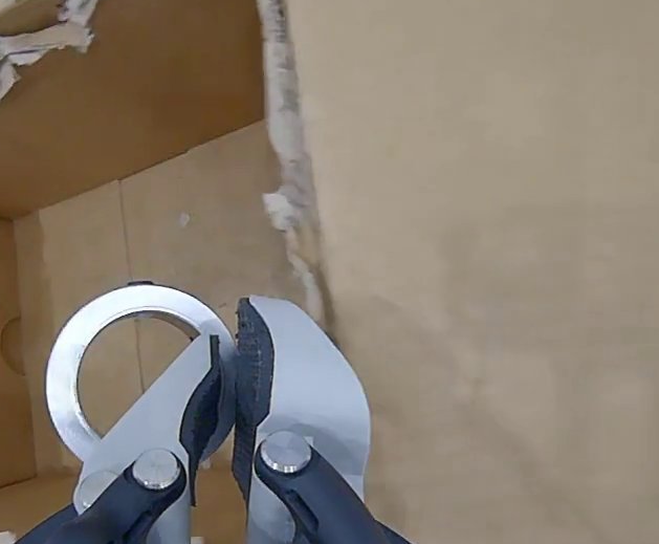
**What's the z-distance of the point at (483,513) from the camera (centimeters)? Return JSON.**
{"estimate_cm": 14.9}

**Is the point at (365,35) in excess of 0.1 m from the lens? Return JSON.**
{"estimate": true}

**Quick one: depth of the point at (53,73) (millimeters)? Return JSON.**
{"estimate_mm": 239}

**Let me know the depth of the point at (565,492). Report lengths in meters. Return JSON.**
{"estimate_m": 0.145}

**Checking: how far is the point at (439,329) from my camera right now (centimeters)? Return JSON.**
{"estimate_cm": 15.4}

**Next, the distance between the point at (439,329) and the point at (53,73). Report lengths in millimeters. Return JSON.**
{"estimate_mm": 223}

